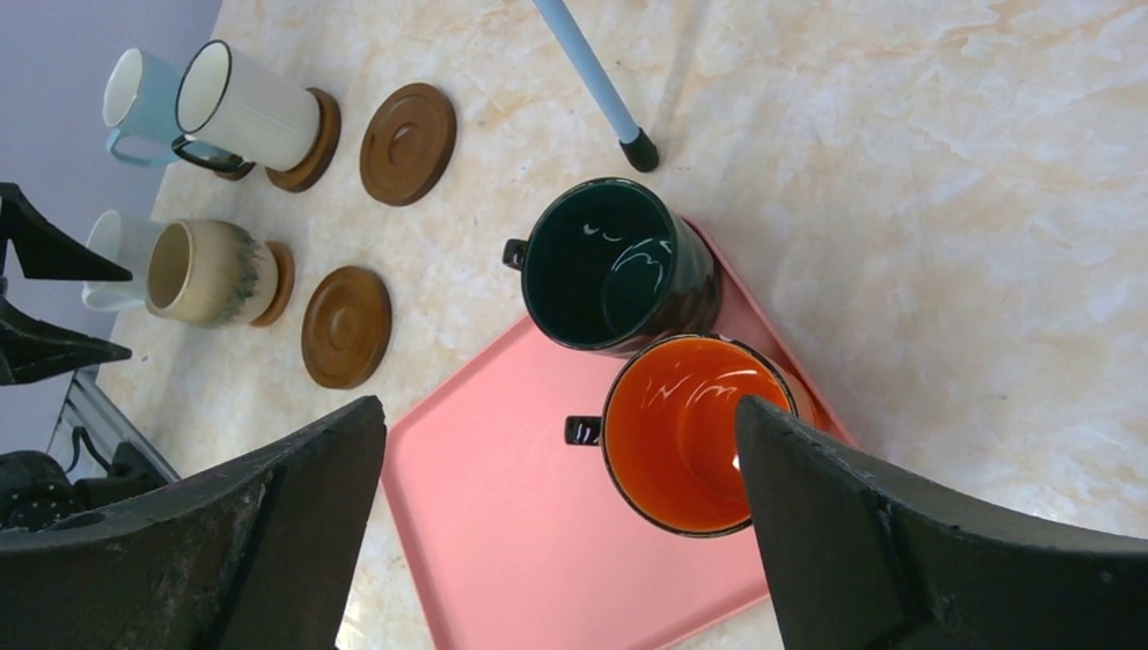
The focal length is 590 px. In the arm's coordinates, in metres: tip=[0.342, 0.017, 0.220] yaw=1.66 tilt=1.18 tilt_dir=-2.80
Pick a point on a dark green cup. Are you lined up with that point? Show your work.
Dark green cup: pixel (615, 264)
Going straight down, the gripper lands at: (755, 443)
Error right in the image ~ -0.074 m
Error up in the image ~ 0.111 m
Image right, in the arm's axes = (cos(yaw), sin(yaw)) = (cos(1.66), sin(1.66)) = (-0.089, 0.996)
Image up, in the arm's axes = (-sin(yaw), cos(yaw)) = (-0.996, -0.089)
Move = error right * image right + error up * image up = -0.074 * (-0.089, 0.996) + 0.111 * (-0.996, -0.089) = (-0.104, -0.084) m
New position = tip + move = (0.342, 0.017) + (-0.104, -0.084) = (0.238, -0.067) m
Distance to move = sqrt((-0.104)**2 + (-0.084)**2) = 0.134 m
Lined up (within 0.02 m)? 0.134 >= 0.02, so no
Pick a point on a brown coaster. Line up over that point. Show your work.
Brown coaster: pixel (408, 138)
Going straight down, the gripper lands at: (755, 443)
Error right in the image ~ -0.277 m
Error up in the image ~ 0.268 m
Image right, in the arm's axes = (cos(yaw), sin(yaw)) = (cos(1.66), sin(1.66)) = (-0.089, 0.996)
Image up, in the arm's axes = (-sin(yaw), cos(yaw)) = (-0.996, -0.089)
Move = error right * image right + error up * image up = -0.277 * (-0.089, 0.996) + 0.268 * (-0.996, -0.089) = (-0.242, -0.300) m
New position = tip + move = (0.342, 0.017) + (-0.242, -0.300) = (0.100, -0.283) m
Distance to move = sqrt((-0.242)**2 + (-0.300)**2) = 0.385 m
Lined up already (within 0.02 m)? 0.385 >= 0.02, so no
